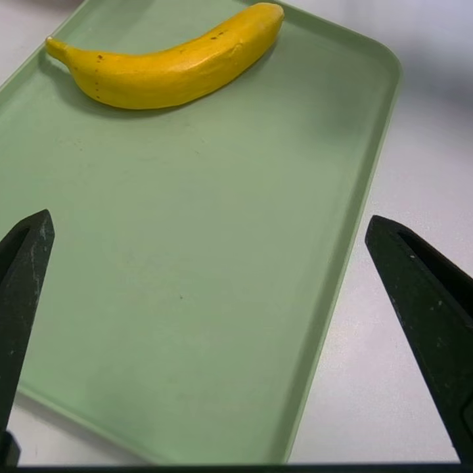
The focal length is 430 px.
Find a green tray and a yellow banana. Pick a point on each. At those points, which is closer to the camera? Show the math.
Green tray: at (153, 263), depth ≈ 27.0 cm
Yellow banana: at (165, 66), depth ≈ 29.9 cm
Comparison: 27.0 < 29.9
Closer to the camera: green tray
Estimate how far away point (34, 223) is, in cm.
11.2
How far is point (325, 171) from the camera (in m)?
0.32
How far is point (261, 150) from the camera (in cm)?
31.9
